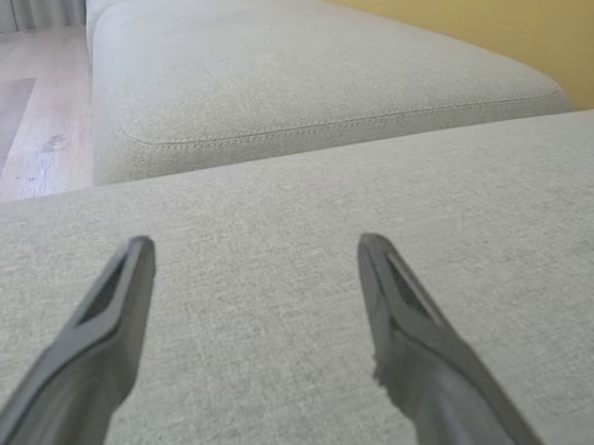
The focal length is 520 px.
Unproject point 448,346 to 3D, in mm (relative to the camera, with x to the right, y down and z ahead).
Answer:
(23, 19, 80)

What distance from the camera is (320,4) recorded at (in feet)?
3.683

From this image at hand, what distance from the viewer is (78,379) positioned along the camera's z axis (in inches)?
2.64

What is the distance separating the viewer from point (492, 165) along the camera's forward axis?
31.1 centimetres

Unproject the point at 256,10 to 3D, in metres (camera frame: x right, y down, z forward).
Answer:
(-0.075, -0.397, 0.954)

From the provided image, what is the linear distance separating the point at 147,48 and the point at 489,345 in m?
0.711

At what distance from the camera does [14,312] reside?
189mm

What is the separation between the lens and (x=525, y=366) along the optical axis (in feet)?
0.548

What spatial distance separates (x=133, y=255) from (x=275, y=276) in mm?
120

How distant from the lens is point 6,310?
19.1 cm

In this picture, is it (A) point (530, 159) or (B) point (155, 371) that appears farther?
(A) point (530, 159)

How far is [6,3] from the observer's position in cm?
298.2

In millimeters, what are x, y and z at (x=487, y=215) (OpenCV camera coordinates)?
(89, -4, 250)

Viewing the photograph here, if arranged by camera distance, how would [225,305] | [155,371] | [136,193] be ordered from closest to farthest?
1. [155,371]
2. [225,305]
3. [136,193]

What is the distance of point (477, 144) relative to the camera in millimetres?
353

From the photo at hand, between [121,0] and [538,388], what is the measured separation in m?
1.520

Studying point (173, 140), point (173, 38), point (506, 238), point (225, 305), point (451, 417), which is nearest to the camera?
point (451, 417)

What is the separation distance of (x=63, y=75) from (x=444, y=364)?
2.279 metres

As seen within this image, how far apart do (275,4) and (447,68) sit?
563 mm

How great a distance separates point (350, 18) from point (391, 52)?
0.273m

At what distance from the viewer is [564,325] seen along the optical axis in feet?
0.601

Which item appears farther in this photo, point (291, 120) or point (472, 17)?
point (472, 17)

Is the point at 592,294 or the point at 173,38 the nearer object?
the point at 592,294
